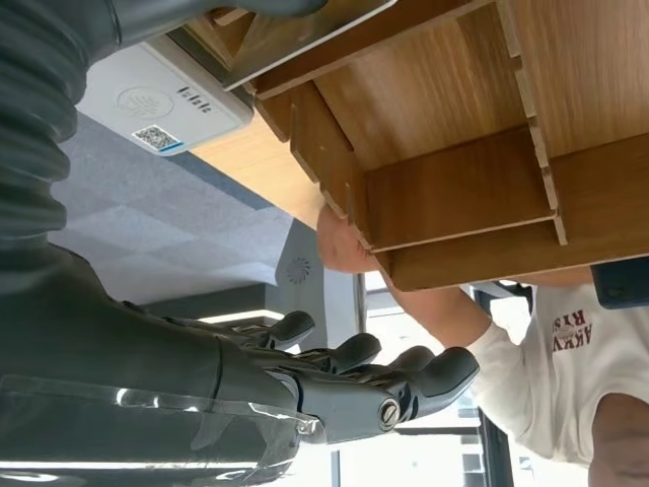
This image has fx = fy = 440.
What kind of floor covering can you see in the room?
The floor looks like grey carpet laid in tiles of slightly different shades.
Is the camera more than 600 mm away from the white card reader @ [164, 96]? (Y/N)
N
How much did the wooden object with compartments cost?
I can't tell what it cost from this photo.
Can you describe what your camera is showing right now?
The view, which appears upside down, shows a dark robotic hand near a wooden organizer with compartments, a white device with a QR code, a grey tiled floor, and a person in a white shirt by bright windows.
